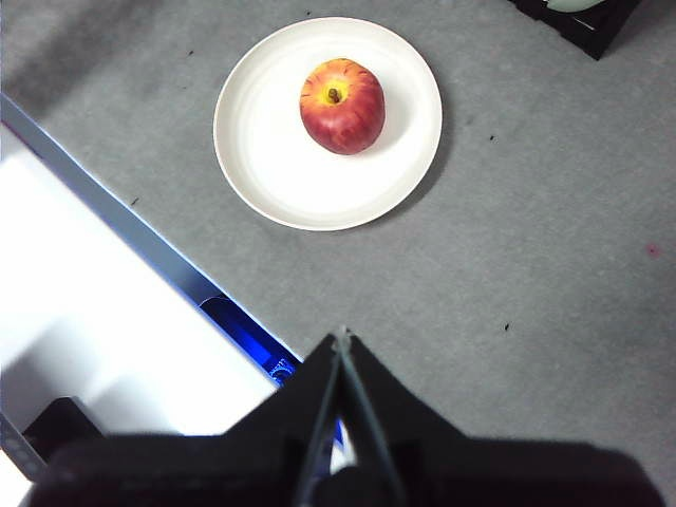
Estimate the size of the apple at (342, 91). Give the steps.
True size ≈ 7.4 cm
Opposite edges: (342, 58), (342, 153)
Size in the image = 153 − 58 = 95 px
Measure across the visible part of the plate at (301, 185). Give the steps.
True size ≈ 20.3 cm
Opposite edges: (213, 124), (440, 124)
Size in the image = 440 − 213 = 227 px
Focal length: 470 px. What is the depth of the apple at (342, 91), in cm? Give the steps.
Depth = focal length × true size ÷ size in the image = 470 × 7.4 ÷ 95 = 36.6 cm
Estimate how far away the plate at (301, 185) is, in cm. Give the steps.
Depth = focal length × true size ÷ size in the image = 470 × 20.3 ÷ 227 = 42.0 cm
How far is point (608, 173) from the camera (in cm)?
40.3
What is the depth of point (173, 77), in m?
0.468
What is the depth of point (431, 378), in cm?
38.5
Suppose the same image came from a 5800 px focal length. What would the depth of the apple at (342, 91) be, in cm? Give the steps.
Depth = focal length × true size ÷ size in the image = 5800 × 7.4 ÷ 95 = 451.8 cm
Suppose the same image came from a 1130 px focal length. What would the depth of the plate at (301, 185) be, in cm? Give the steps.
Depth = focal length × true size ÷ size in the image = 1130 × 20.3 ÷ 227 = 101.1 cm
